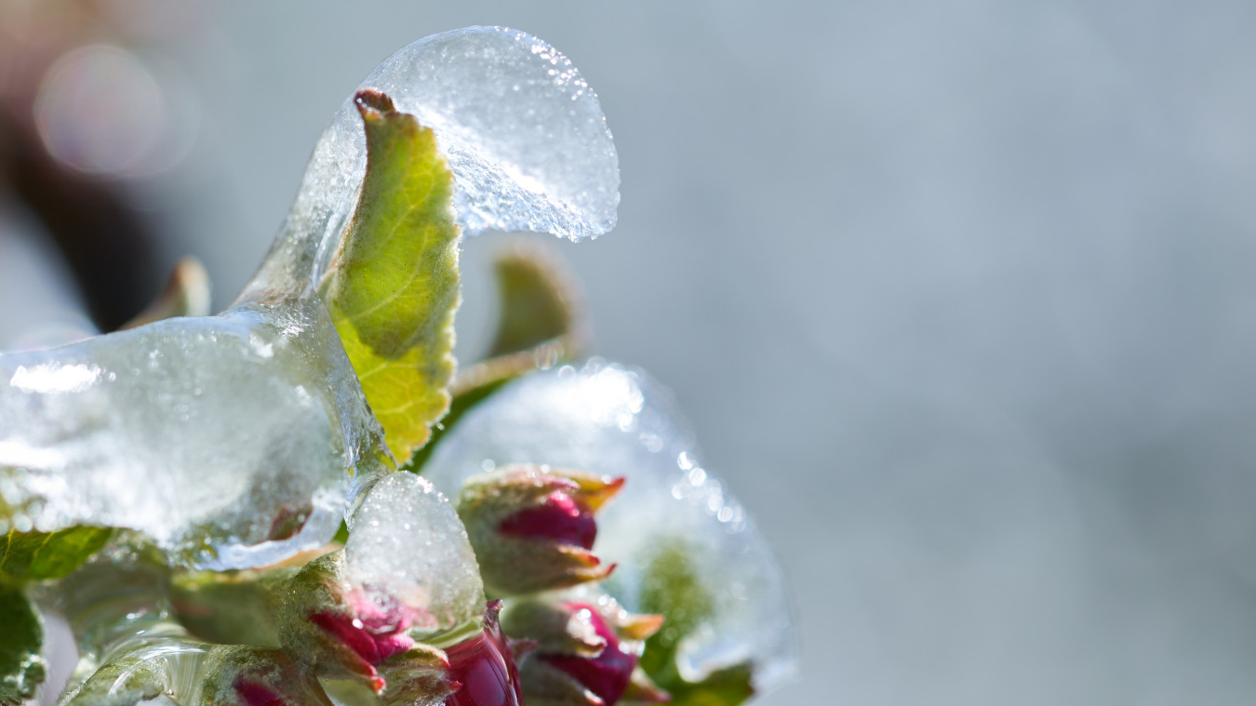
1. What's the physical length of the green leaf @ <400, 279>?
0.017 m
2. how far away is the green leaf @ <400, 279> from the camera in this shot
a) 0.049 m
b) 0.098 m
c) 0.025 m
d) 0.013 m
b
